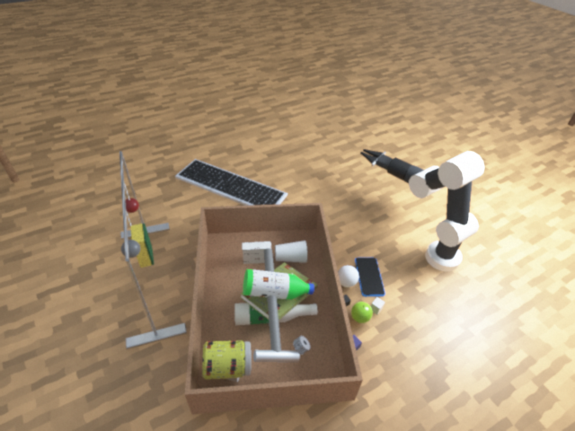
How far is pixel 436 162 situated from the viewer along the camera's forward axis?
1.724 metres

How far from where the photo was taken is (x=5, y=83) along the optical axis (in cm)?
207.9

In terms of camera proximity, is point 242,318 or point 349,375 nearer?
point 349,375

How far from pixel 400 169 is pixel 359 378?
73.1cm

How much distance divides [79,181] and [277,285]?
97.6 cm

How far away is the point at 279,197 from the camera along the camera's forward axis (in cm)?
149.8

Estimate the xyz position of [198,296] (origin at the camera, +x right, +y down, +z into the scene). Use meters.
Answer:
(-0.241, 0.219, 1.068)

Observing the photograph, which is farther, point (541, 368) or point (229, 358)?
point (541, 368)

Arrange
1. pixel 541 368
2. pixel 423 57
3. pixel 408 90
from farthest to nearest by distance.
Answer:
pixel 423 57, pixel 408 90, pixel 541 368

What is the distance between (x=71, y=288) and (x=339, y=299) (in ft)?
2.622

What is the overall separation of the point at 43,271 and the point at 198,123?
37.20 inches

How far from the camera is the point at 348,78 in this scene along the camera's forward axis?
2270 millimetres

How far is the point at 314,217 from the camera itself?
4.475ft

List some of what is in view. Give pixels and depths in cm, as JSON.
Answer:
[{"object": "ball", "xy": [348, 276], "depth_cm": 119.1}, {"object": "cup", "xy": [291, 252], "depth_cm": 124.7}, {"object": "bottle", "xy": [274, 285], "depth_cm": 105.1}, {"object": "jar", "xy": [226, 359], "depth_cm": 91.4}]

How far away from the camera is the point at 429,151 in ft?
5.842

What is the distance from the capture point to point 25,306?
114.4 centimetres

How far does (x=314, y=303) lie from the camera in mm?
1184

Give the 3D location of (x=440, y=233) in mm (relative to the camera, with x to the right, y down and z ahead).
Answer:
(474, 54, 1227)
